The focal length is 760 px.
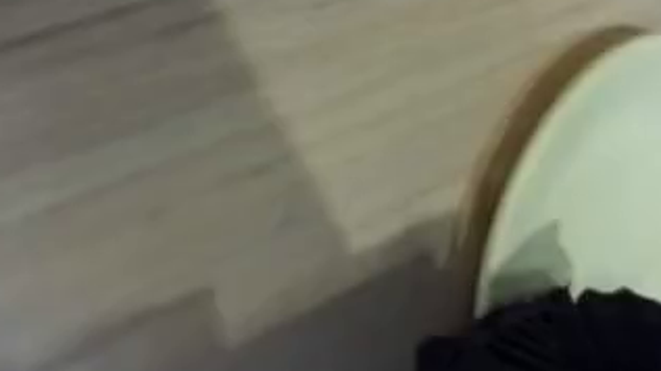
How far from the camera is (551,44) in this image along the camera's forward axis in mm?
179

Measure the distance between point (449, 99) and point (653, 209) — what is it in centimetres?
7.8

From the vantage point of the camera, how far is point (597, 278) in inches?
7.80

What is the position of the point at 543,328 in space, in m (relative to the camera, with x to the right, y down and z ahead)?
(0.049, 0.033, 0.169)

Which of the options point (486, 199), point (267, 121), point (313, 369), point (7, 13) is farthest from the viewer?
point (486, 199)

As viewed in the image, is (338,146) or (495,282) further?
(495,282)

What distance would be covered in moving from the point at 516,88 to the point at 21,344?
0.381 ft

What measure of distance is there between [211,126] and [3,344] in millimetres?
45

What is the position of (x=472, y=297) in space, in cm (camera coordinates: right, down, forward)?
(3.8, 3.0, 19.8)

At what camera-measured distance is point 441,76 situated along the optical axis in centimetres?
15.7

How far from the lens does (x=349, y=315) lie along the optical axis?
15.8 cm

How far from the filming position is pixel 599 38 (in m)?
0.191

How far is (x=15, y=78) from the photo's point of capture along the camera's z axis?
105mm

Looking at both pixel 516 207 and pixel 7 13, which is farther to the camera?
pixel 516 207

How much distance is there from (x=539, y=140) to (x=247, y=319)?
0.078 m

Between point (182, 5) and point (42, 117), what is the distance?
0.086ft

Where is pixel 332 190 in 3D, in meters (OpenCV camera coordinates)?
(0.001, 0.001, 0.146)

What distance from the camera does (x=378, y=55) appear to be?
5.71 inches

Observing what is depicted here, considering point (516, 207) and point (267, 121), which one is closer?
point (267, 121)

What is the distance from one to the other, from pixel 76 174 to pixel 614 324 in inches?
4.68

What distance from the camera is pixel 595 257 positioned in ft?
0.656

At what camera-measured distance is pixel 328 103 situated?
0.140 m

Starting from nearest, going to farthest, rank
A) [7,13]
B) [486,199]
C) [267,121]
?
[7,13]
[267,121]
[486,199]
